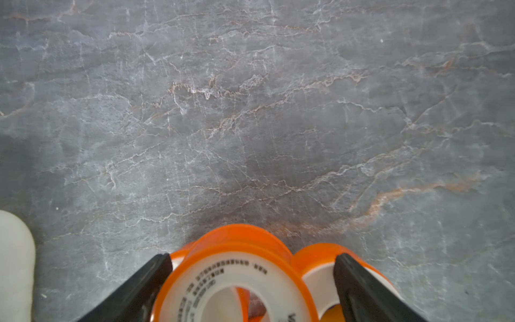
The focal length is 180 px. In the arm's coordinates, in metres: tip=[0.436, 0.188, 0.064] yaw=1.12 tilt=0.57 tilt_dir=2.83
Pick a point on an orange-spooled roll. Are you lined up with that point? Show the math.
Orange-spooled roll: at (231, 275)
Where the gripper would land: (253, 263)
Offset right in the picture ≈ -0.008 m
Offset up in the picture ≈ 0.003 m
Picture right, in the arm's axes = (cos(yaw), sin(yaw)) = (cos(1.12), sin(1.12)) = (0.436, 0.900)
Picture up, in the arm's axes = (-sin(yaw), cos(yaw)) = (-0.900, 0.436)
Move = offset right × picture right + offset up × picture up = -0.008 × (0.436, 0.900) + 0.003 × (-0.900, 0.436) = (-0.006, -0.006) m
New position = tip + move = (0.436, 0.188) + (-0.006, -0.006) = (0.430, 0.182) m
Length of the move = √((-0.006)² + (-0.006)²) = 0.008 m
Lined up (within 0.02 m)? 0.008 < 0.02, so yes
